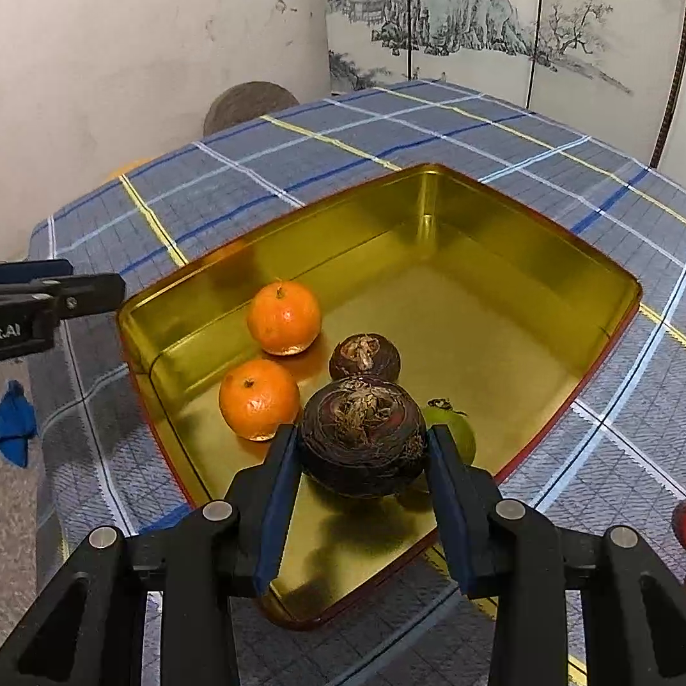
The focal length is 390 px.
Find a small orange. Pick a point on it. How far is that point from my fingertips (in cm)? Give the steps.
Where the fingertips would meet: pixel (364, 443), depth ≈ 12.9 cm
Small orange: pixel (284, 318), depth ≈ 19.5 cm
Forward = object depth - fingertip depth = 19.5 - 12.9 = 6.6 cm
Right of the fingertips ≈ -3.9 cm
Down from the fingertips ≈ -4.5 cm
Total distance = √(forward² + right² + down²) = √(6.6² + (-3.9)² + (-4.5)²) = 8.9 cm
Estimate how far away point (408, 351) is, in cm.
21.3
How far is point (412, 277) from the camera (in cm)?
25.1
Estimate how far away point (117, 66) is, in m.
1.00
